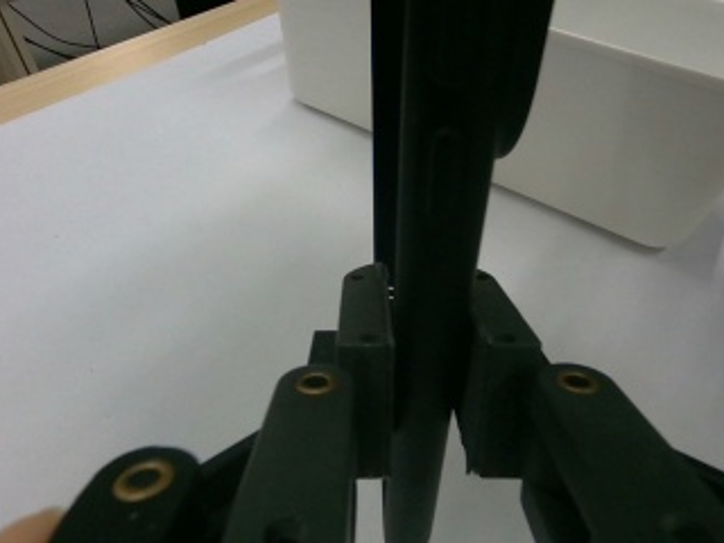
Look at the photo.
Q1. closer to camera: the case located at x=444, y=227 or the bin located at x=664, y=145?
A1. the case

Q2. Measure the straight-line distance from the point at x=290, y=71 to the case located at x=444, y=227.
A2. 29.2 centimeters

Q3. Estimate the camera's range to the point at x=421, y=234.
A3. 7.0 centimeters

